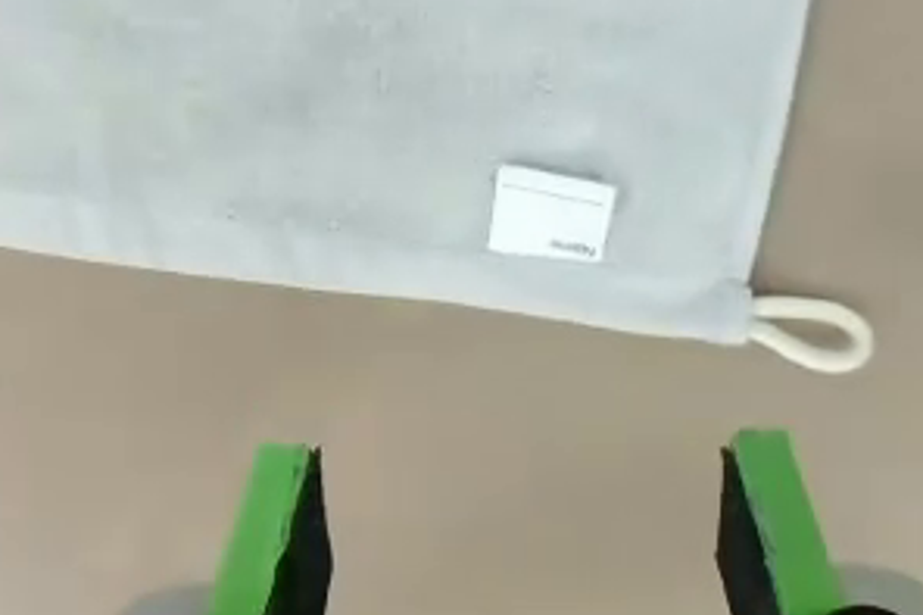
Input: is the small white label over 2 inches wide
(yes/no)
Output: No.
